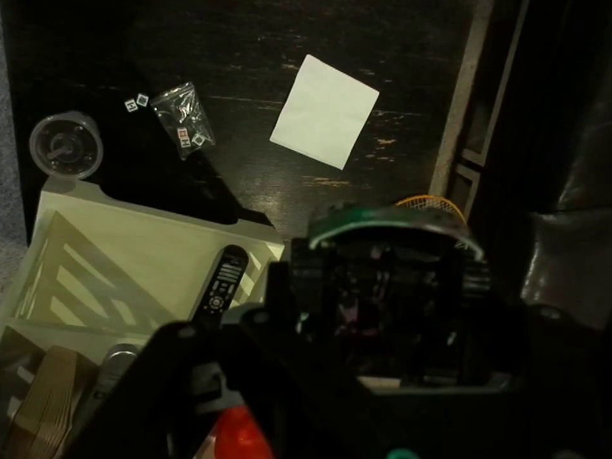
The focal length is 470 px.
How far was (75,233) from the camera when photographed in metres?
0.765

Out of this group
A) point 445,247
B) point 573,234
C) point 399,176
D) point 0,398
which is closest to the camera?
point 445,247

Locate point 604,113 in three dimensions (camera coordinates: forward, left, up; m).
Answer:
(1.098, -0.685, 0.267)

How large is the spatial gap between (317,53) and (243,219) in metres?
0.344

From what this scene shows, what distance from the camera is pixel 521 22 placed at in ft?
4.097

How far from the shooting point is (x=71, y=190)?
2.483 feet

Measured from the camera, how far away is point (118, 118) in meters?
0.787

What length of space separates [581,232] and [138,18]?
1138 mm

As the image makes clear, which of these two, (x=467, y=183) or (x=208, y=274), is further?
(x=467, y=183)

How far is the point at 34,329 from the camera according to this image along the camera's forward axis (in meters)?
0.474

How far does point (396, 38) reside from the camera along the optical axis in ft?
2.879

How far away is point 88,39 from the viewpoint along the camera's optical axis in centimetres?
72.8

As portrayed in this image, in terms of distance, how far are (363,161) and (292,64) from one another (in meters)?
0.246

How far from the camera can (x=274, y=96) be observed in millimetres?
854

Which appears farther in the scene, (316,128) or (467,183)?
(467,183)

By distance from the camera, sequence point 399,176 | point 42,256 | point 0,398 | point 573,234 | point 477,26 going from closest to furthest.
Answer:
point 0,398, point 42,256, point 399,176, point 573,234, point 477,26

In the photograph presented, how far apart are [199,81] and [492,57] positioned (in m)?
0.951

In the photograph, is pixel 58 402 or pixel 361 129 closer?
pixel 58 402

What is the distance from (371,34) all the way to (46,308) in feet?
2.496

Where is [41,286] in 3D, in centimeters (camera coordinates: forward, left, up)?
(78.5, 45.3, -9.8)

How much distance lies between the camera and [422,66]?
91.5cm

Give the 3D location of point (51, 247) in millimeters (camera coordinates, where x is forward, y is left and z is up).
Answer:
(763, 422, -30)

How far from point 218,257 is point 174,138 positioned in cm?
22.9
